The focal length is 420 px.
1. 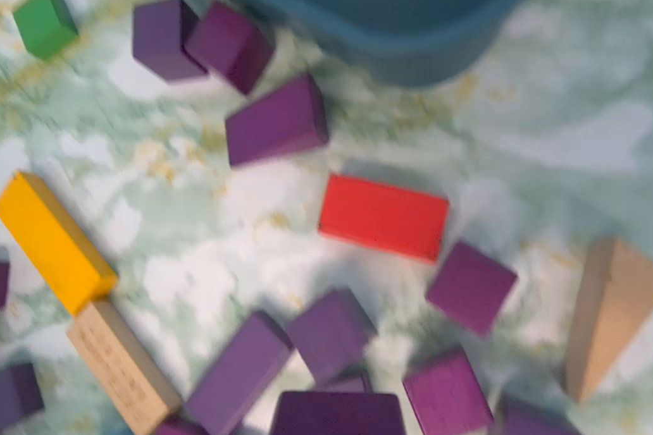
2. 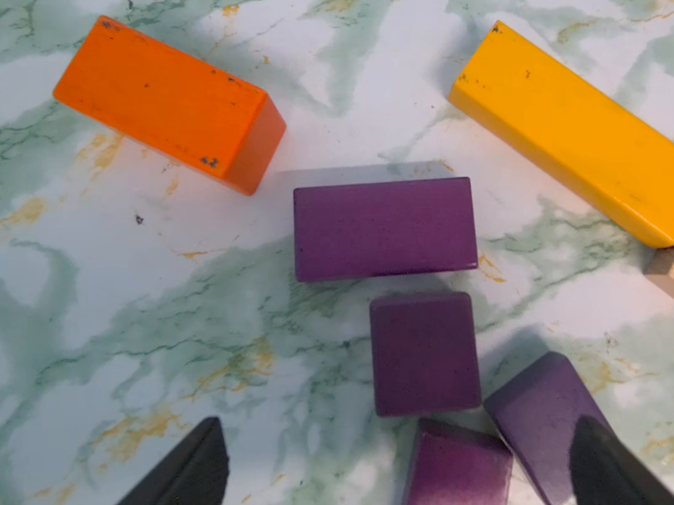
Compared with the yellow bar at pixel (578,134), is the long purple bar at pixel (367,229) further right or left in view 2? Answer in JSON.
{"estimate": "left"}

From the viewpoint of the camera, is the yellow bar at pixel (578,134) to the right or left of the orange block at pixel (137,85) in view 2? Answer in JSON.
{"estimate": "right"}

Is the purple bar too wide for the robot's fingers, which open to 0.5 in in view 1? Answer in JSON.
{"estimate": true}

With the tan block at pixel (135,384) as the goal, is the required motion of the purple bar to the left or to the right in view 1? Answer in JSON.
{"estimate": "left"}

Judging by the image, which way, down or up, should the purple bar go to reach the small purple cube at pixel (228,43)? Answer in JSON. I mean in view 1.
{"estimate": "up"}

